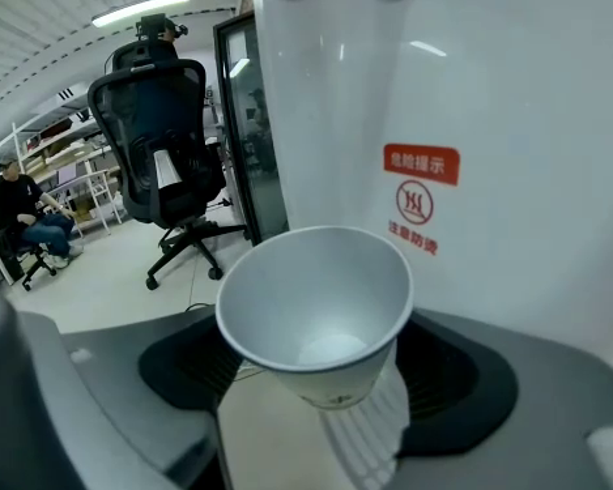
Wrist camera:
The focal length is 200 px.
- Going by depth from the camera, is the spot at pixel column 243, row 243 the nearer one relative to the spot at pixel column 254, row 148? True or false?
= False.
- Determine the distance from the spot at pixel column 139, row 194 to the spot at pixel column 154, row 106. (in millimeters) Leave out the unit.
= 381
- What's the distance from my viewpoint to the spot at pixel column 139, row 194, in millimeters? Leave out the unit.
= 724
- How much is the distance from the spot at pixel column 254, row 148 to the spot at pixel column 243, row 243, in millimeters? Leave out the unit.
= 734
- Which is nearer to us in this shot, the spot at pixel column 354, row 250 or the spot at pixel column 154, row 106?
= spot at pixel column 354, row 250
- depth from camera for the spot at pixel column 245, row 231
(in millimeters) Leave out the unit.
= 1298
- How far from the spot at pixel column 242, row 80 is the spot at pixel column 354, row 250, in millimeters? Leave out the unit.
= 717
